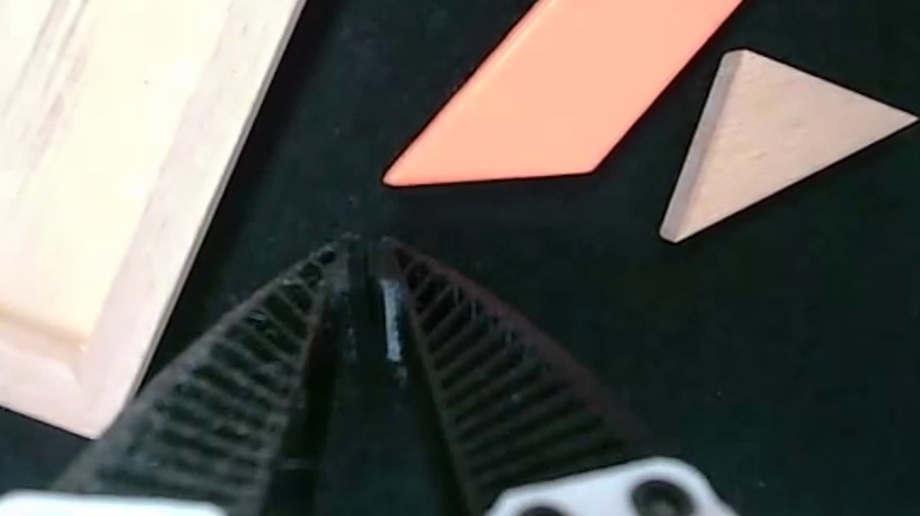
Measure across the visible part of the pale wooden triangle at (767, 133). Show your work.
Physical size ≈ 2.6 cm
Edges: (727, 54), (792, 183)
Apparent size = sqrt((792 - 727)^2 + (183 - 54)^2) = 144 px
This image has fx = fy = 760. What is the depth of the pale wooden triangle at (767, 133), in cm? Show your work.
Distance = focal length * physical size / apparent size = 760 * 2.6 / 144 = 13.7 cm
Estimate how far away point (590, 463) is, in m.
0.086
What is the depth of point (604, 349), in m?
0.142
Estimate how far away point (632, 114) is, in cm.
13.3
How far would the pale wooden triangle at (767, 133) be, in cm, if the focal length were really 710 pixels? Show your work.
Distance = focal length * physical size / apparent size = 710 * 2.6 / 144 = 12.8 cm
